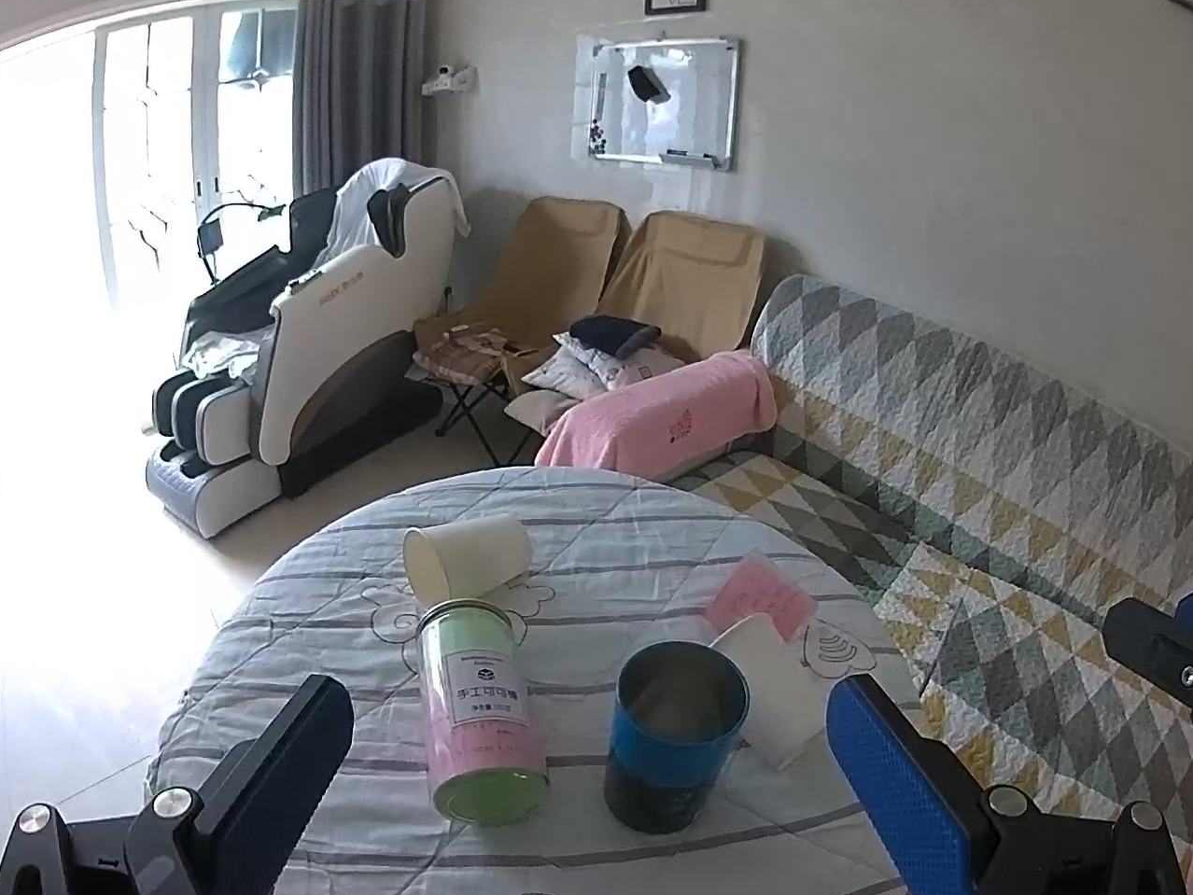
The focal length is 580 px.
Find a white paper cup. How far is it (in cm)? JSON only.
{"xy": [466, 558], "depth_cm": 42.4}
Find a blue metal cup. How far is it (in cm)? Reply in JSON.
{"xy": [683, 701], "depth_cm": 27.3}
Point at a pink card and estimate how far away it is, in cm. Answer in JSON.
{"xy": [756, 588], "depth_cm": 41.1}
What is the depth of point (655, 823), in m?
0.293
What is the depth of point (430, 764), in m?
0.290
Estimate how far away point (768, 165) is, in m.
1.351
